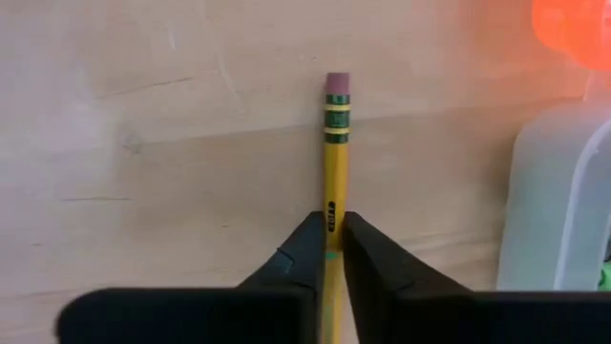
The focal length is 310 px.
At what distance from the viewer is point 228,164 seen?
0.093 m

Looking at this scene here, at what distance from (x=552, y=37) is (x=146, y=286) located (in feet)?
0.489

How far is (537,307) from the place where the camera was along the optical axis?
3.4 centimetres

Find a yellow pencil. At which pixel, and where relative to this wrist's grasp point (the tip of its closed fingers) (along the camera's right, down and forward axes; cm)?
[333,143], offset (-0.2, -2.8, -1.9)

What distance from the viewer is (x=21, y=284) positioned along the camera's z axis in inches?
3.82

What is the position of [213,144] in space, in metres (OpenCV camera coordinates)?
(-0.028, -0.009, 0.090)

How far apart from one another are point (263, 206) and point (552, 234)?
0.088 meters

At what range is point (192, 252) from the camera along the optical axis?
100 mm

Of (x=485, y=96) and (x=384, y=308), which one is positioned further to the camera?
(x=485, y=96)

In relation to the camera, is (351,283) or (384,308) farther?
(351,283)

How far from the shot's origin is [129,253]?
0.098 metres

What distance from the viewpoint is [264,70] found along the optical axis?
8.6 centimetres

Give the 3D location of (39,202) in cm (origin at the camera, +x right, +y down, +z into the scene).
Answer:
(-7.9, 0.8, 9.0)

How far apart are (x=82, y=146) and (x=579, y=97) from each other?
0.153 metres

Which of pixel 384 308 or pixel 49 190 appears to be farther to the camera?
pixel 49 190

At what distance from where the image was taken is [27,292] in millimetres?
98

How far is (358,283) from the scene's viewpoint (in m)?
0.084

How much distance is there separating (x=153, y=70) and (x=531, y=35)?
10.9cm
